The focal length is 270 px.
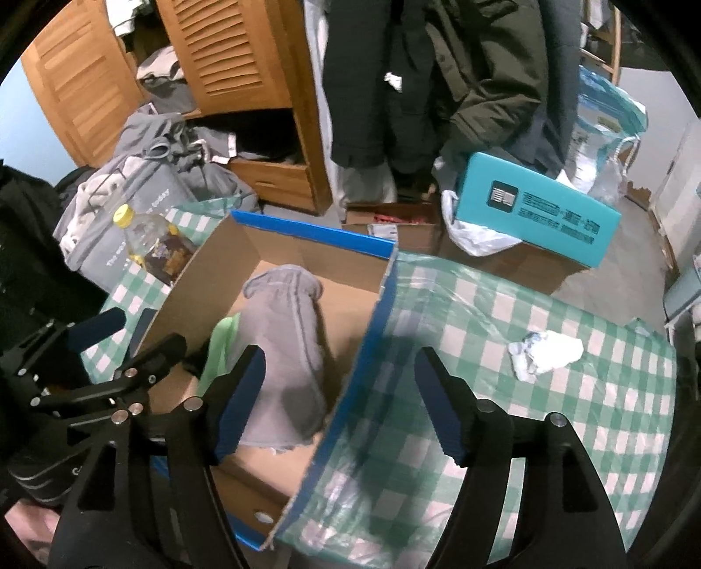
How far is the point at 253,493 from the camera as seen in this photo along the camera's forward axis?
22.7 centimetres

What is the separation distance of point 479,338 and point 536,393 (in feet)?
0.381

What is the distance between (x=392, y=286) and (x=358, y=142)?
35.1 centimetres

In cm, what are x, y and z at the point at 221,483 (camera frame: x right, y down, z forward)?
(-12.9, 21.9, 21.4)

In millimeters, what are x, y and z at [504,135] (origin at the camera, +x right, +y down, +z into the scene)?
(272, -244, 336)

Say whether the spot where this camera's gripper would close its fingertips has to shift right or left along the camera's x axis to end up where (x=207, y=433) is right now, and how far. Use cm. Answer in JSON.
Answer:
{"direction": "left", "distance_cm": 4.0}

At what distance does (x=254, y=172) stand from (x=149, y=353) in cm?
89.0

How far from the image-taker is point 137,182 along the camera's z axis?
1.466ft

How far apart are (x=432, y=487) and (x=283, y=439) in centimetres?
18.2

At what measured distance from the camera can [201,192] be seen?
0.771m

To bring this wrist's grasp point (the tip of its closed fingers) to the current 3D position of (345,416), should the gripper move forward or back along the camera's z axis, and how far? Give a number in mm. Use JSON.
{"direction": "forward", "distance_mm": 117}

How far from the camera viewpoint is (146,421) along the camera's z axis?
6.4 centimetres

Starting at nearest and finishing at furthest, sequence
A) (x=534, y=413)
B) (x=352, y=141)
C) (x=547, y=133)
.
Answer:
1. (x=534, y=413)
2. (x=547, y=133)
3. (x=352, y=141)

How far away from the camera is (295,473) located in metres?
0.249

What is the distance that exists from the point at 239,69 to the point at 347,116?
0.368m

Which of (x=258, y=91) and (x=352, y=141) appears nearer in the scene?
(x=352, y=141)

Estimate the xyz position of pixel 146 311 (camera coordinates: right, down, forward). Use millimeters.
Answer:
(-353, 52, 402)

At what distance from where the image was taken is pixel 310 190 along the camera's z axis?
82.4 cm

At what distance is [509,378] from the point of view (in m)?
0.275

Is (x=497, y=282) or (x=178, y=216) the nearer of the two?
(x=497, y=282)

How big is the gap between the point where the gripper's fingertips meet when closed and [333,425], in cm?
9.7

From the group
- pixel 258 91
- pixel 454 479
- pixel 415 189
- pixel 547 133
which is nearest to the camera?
pixel 454 479

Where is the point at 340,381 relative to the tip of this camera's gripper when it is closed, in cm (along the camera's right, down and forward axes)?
(0.0, 7.8, 17.2)

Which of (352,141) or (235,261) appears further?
(352,141)

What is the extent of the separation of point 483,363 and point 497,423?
0.266 metres

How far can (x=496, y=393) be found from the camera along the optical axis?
10.61 inches

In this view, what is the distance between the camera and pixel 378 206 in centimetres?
79.5
